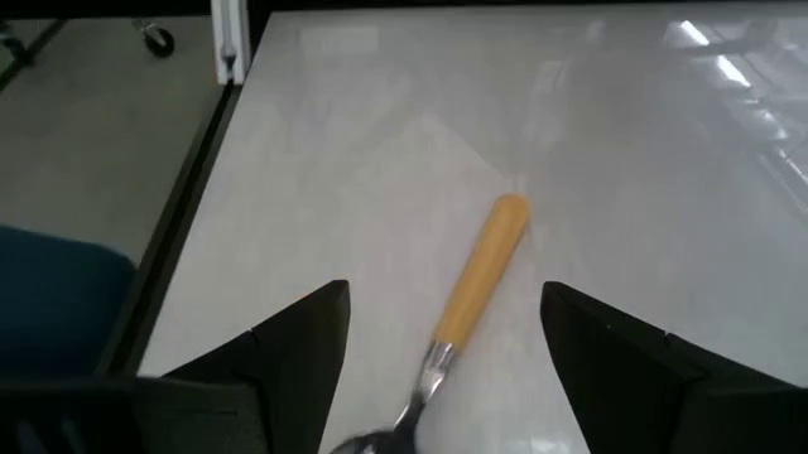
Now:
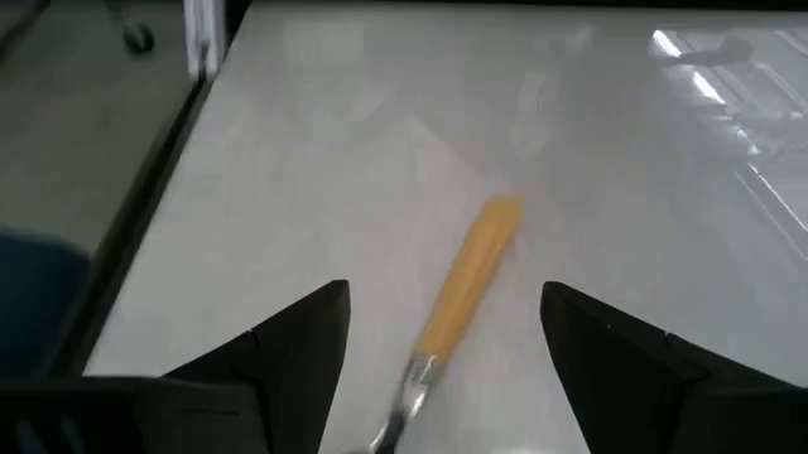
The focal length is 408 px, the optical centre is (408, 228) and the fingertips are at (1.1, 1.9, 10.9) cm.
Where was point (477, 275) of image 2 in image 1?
[490, 269]
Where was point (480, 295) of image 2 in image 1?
[492, 288]
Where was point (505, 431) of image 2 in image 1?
[521, 415]
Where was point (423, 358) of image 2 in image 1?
[441, 345]
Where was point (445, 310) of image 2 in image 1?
[461, 300]
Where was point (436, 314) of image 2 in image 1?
[453, 304]
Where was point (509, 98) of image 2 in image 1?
[523, 94]
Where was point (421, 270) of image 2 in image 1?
[437, 264]
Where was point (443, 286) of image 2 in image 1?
[459, 279]
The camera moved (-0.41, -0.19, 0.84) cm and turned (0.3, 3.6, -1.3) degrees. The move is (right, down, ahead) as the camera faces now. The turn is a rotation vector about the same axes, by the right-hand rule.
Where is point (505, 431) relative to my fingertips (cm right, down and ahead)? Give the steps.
In image 1: (521, 415)
Lens distortion: small
Corrected for the turn = (521, 415) rotated by (-0.3, -3.6, 1.3) degrees = (490, 417)
Parallax in x = 490 - 505 = -15 px
Pixels from centre = 490 - 408 = 82 px
Depth = (focal length * move right - pixels from centre * move ahead) / parallax = (408 * (-0.41) - 82 * 0.84) / (-15) = (-167.28 - 68.88) / (-15) = -236.16 / (-15) = 15.7 cm
Right of the camera = (x - centre x) * depth / focal length = (505 - 408) * 15.7 / 408 = 3.7 cm
Down from the camera = (y - centre y) * depth / focal length = (431 - 228) * 15.7 / 408 = 7.8 cm
From the fingertips = (right, down, depth) - fingertips = (3.7, 7.8, 15.7) - (1.1, 1.9, 10.9) = (2.6, 5.9, 4.8) cm
Would closing now pinch that exact spot? no
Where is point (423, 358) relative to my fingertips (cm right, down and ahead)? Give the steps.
In image 1: (441, 345)
Lens distortion: small
Corrected for the turn = (441, 345) rotated by (-0.3, -3.6, 1.3) degrees = (413, 347)
Parallax in y = 347 - 358 = -11 px
Pixels from centre = 347 - 228 = 119 px
Depth = (focal length * move down - pixels from centre * move ahead) / parallax = (408 * (-0.19) - 119 * 0.84) / (-11) = (-77.52 - 99.96) / (-11) = -177.48 / (-11) = 16.1 cm
Right of the camera = (x - centre x) * depth / focal length = (423 - 408) * 16.1 / 408 = 0.6 cm
Down from the camera = (y - centre y) * depth / focal length = (358 - 228) * 16.1 / 408 = 5.1 cm
From the fingertips = (right, down, depth) - fingertips = (0.6, 5.1, 16.1) - (1.1, 1.9, 10.9) = (-0.5, 3.2, 5.2) cm
Would closing now pinch that exact spot? no
